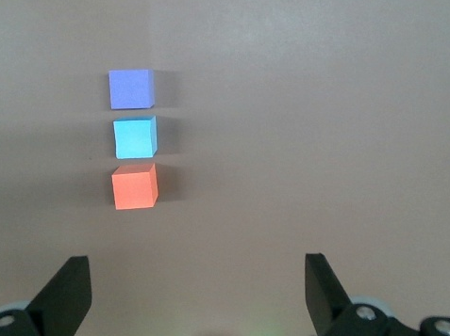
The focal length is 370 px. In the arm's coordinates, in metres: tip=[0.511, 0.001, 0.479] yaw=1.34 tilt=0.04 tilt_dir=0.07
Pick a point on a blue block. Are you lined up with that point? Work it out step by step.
Blue block: pixel (135, 132)
Where the gripper would land: (210, 121)
Gap right in the image ≈ -0.118 m
Gap up in the image ≈ -0.008 m
Image right, in the arm's axes = (cos(yaw), sin(yaw)) = (cos(1.34), sin(1.34)) = (0.229, 0.973)
Image up, in the arm's axes = (-sin(yaw), cos(yaw)) = (-0.973, 0.229)
Move = gap right × image right + gap up × image up = -0.118 × (0.229, 0.973) + (-0.008) × (-0.973, 0.229) = (-0.019, -0.117) m
New position = tip + move = (0.511, 0.001) + (-0.019, -0.117) = (0.492, -0.116) m
Length of the move = √((-0.019)² + (-0.117)²) = 0.119 m
Lined up (within 0.02 m)? 0.119 ≥ 0.02, so no
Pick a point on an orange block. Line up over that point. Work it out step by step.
Orange block: pixel (135, 181)
Where the gripper would land: (210, 121)
Gap right in the image ≈ -0.123 m
Gap up in the image ≈ -0.089 m
Image right, in the arm's axes = (cos(yaw), sin(yaw)) = (cos(1.34), sin(1.34)) = (0.229, 0.973)
Image up, in the arm's axes = (-sin(yaw), cos(yaw)) = (-0.973, 0.229)
Move = gap right × image right + gap up × image up = -0.123 × (0.229, 0.973) + (-0.089) × (-0.973, 0.229) = (0.058, -0.140) m
New position = tip + move = (0.511, 0.001) + (0.058, -0.140) = (0.569, -0.139) m
Length of the move = √(0.058² + (-0.140)²) = 0.152 m
Lined up to begin with (within 0.02 m)? 0.152 ≥ 0.02, so no
